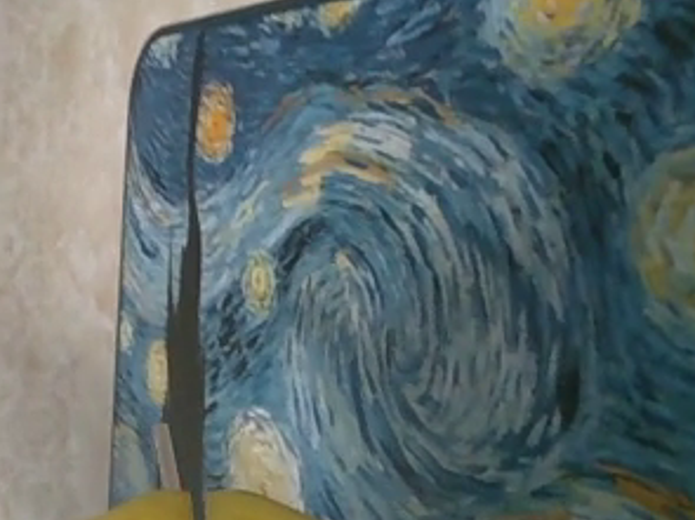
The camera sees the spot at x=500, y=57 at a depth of 9.6 cm.
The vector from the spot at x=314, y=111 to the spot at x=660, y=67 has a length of 5.2 cm.
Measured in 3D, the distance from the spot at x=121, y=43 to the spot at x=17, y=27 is 19.8 cm.
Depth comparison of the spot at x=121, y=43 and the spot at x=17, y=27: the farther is the spot at x=17, y=27.
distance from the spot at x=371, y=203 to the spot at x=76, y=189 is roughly 35.5 cm
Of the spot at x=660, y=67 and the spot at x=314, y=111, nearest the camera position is the spot at x=660, y=67.
